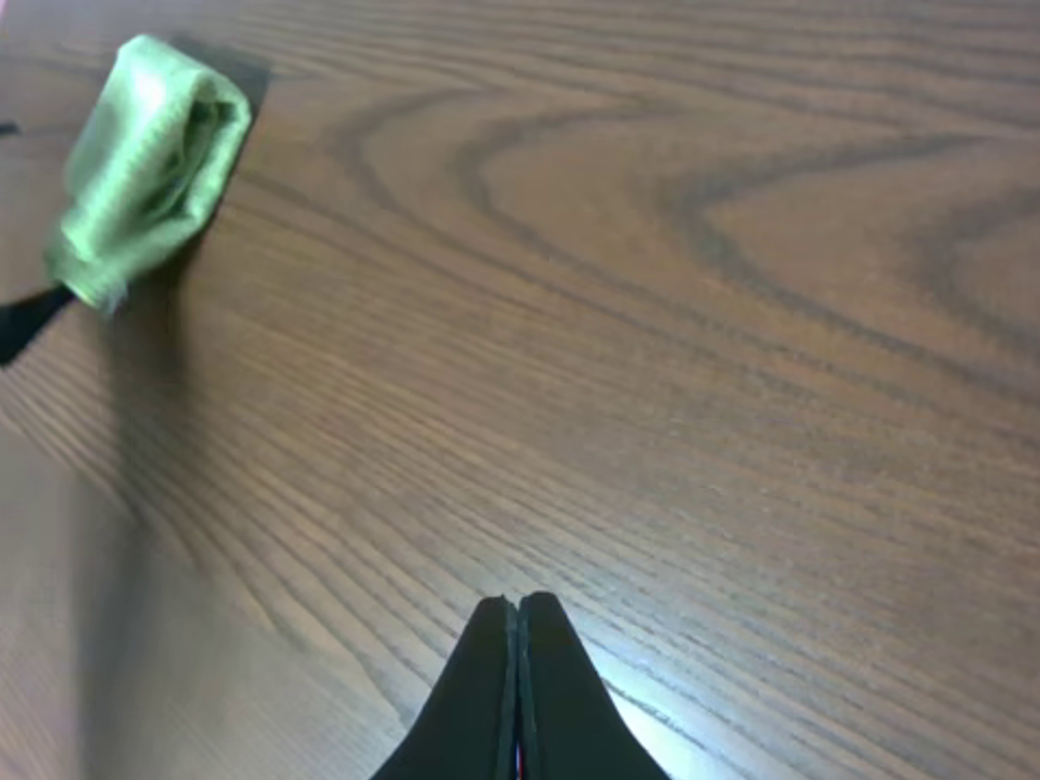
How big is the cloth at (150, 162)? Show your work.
True size ≈ 15.7 cm
Endpoints: (85, 300), (198, 64)
Size in pixels = √((198 − 85)² + (300 − 64)²) = 262 px
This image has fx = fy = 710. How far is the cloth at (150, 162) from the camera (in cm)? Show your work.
Distance from the camera = focal length × true size / size in pixels = 710 × 15.7 / 262 = 42.5 cm
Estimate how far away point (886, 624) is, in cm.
22.4
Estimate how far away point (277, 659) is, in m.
0.354
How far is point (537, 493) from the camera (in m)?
0.295
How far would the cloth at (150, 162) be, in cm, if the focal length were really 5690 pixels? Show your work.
Distance from the camera = focal length × true size / size in pixels = 5690 × 15.7 / 262 = 341.0 cm
